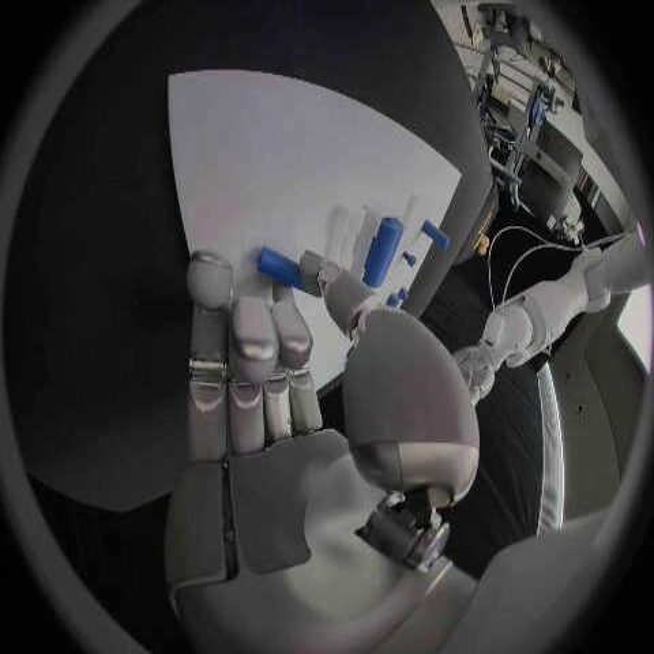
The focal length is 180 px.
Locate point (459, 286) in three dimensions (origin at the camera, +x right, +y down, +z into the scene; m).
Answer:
(1.791, -0.407, 1.958)

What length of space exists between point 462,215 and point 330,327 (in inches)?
16.91

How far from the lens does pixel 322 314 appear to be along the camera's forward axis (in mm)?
212

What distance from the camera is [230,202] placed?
8.8 cm

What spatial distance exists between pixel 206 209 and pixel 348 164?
101mm

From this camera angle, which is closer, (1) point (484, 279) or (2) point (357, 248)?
(2) point (357, 248)

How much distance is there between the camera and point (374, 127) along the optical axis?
0.10 m

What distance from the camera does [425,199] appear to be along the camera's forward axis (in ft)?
0.66

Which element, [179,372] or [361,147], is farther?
[179,372]

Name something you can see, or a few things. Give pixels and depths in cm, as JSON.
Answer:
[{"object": "small blue peg", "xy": [282, 266], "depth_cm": 12.1}]

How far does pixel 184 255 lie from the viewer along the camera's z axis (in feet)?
0.30

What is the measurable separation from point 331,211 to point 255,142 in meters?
0.07

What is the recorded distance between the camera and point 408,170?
15.2 centimetres

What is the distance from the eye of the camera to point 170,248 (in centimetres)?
8.2

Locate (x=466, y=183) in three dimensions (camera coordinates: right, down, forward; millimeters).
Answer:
(297, -235, 261)

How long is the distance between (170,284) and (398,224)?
193mm

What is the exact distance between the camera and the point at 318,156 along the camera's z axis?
0.329 feet
